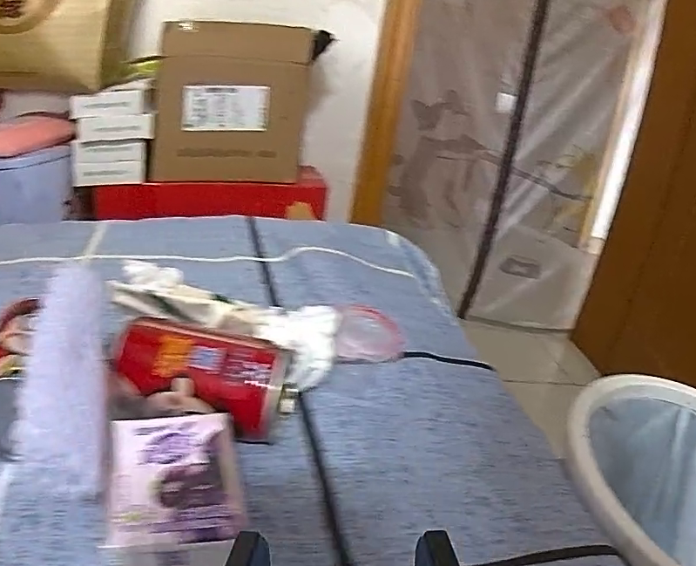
Q: From where this photo was taken, how far away is pixel (667,141)?
A) 1.78 m
B) 1.24 m
A: B) 1.24 m
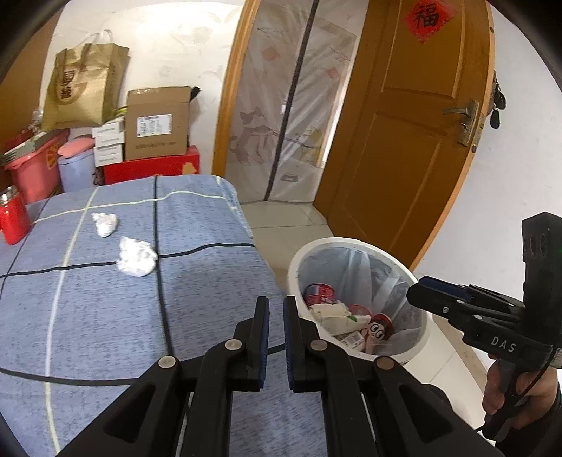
Q: From where this photo was taken, how far away is pixel (359,233)?
A) 1.98 m
B) 1.10 m
A: B) 1.10 m
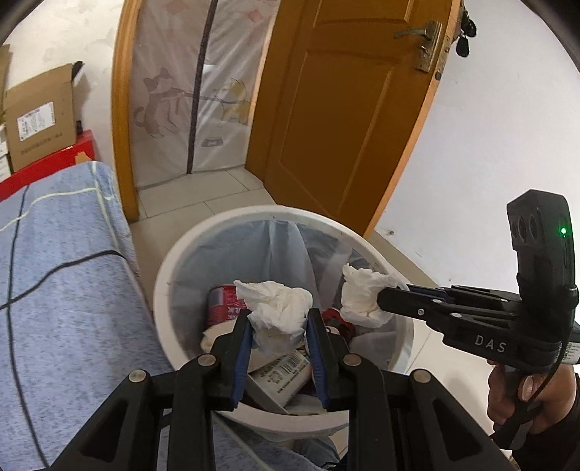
Q: From where this photo was taken, how far away is pixel (366,83)?
A) 0.25 m
B) 0.16 m
C) 0.39 m
D) 0.60 m
A: D) 0.60 m
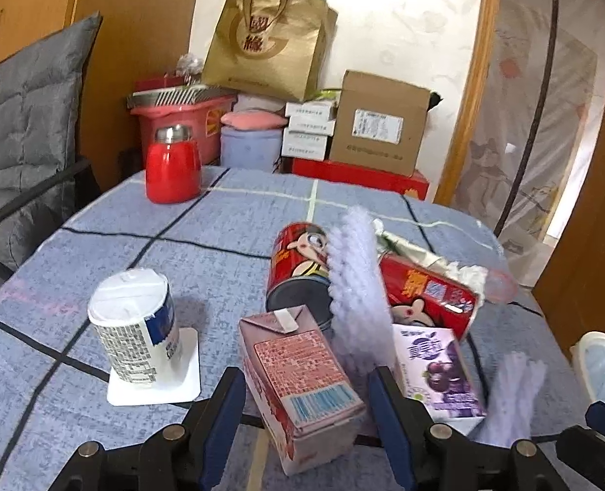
Q: From where this photo was taken, how far away is pixel (89,124)?
A) 0.35 m
B) 0.55 m
A: B) 0.55 m
